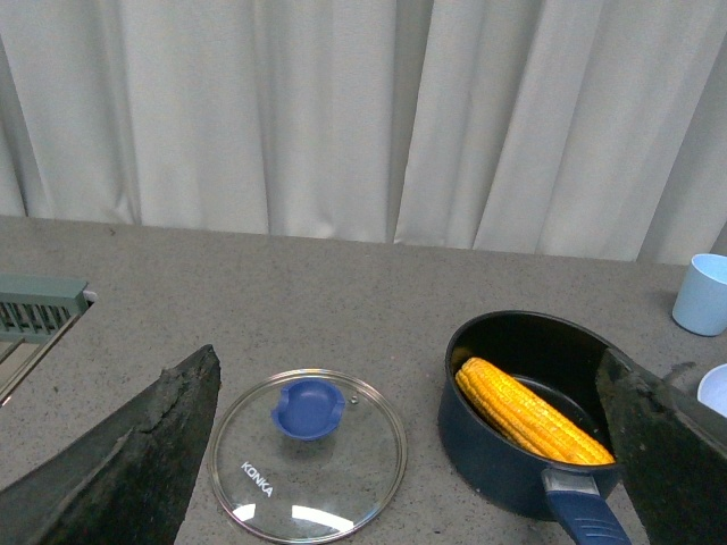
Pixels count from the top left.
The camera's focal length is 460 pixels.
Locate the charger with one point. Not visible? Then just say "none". none
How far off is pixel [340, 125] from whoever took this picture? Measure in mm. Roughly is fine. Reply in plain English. The z-distance from the camera to pixel [340, 125] is 616 mm.
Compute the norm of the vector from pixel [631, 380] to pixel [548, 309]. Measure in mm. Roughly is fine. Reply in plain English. Going straight from pixel [631, 380] to pixel [548, 309] covers 551 mm.
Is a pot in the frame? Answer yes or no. Yes
